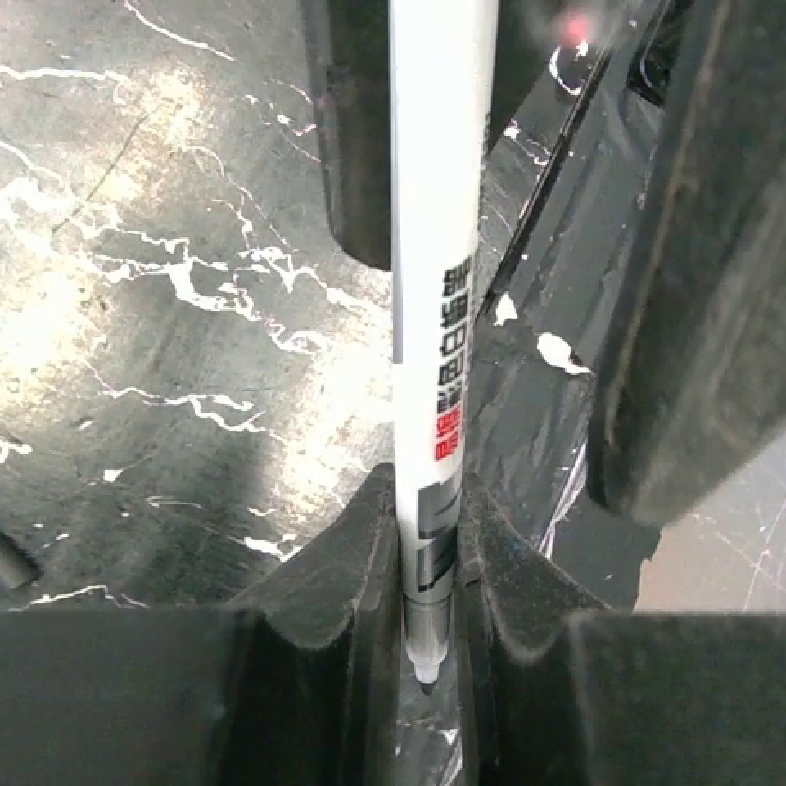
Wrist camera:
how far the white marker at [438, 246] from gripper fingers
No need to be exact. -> ~0.08 m
